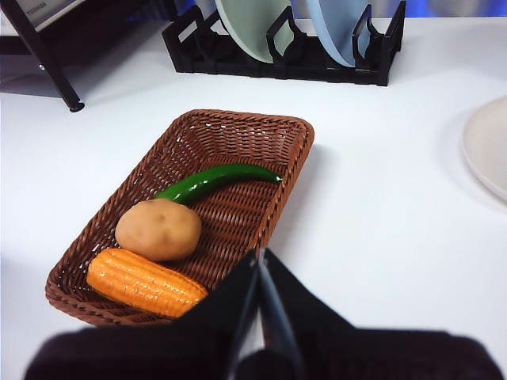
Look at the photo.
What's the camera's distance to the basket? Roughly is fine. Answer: Measured from the camera, the basket is 482 millimeters away.
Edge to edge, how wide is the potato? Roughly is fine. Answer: Side to side, the width of the potato is about 81 millimeters.
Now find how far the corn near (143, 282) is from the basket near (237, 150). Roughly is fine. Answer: The distance separating the basket and the corn is roughly 223 millimeters.
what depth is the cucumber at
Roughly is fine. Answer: Along the camera's viewing axis, the cucumber is 424 millimeters out.
